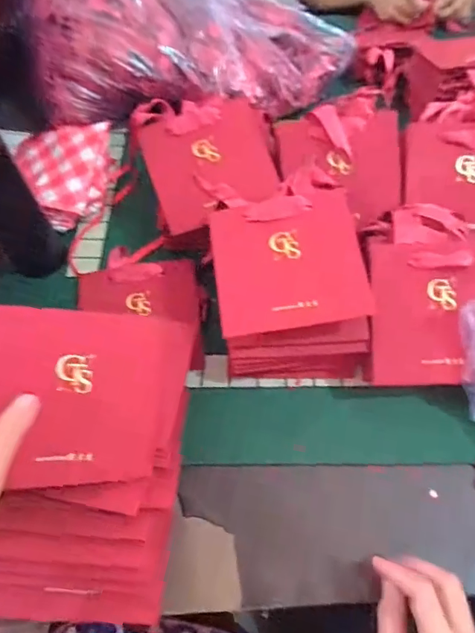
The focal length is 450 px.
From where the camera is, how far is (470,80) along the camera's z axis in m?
0.584

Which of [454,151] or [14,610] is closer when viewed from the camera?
[14,610]

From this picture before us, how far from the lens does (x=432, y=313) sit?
0.442 metres

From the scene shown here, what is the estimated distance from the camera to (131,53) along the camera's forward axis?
1.998ft

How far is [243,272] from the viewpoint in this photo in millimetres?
434

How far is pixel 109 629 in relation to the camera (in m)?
0.457

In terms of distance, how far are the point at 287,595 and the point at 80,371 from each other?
0.271 metres

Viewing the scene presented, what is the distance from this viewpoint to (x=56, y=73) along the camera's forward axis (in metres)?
0.635

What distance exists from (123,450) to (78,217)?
0.348 metres

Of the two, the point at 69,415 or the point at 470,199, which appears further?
the point at 470,199

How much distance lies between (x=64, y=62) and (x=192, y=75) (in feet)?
0.573

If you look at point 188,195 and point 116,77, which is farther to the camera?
point 116,77

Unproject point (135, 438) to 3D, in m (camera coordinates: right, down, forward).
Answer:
(-0.087, 0.104, 0.389)

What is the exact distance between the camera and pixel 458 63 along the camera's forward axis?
1.948 ft

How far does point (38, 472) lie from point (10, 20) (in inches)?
24.68

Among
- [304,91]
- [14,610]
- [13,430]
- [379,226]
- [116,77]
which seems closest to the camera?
[13,430]

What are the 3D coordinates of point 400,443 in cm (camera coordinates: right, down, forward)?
(17.5, 13.6, 47.8)

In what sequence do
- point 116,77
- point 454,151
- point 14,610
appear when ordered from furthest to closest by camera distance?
point 116,77 > point 454,151 > point 14,610

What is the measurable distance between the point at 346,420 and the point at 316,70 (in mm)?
535

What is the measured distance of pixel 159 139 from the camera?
0.533 m

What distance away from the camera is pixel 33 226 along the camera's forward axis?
0.540 metres

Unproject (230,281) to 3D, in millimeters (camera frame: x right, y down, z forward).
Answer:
(-6, -34, 431)

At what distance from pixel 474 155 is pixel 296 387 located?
33.8 cm
